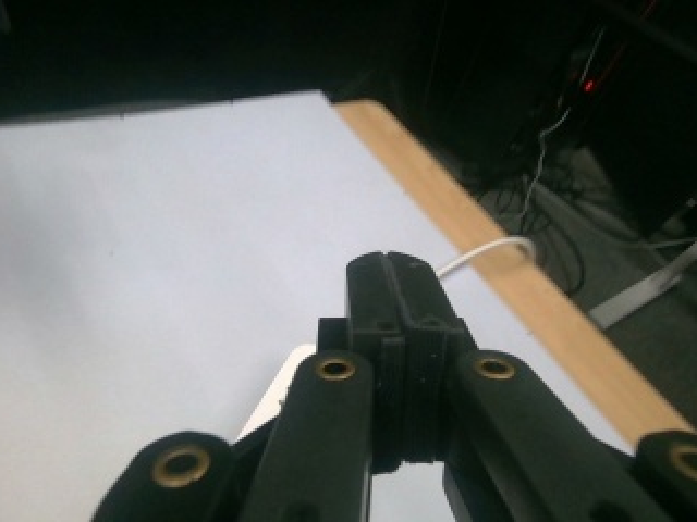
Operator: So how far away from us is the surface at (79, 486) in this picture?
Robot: 27.2 cm
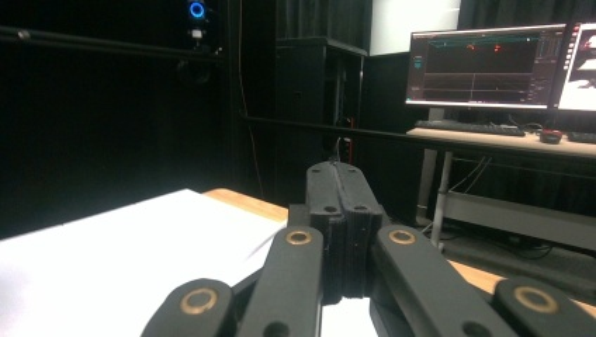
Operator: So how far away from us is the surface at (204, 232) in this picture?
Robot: 52.7 cm
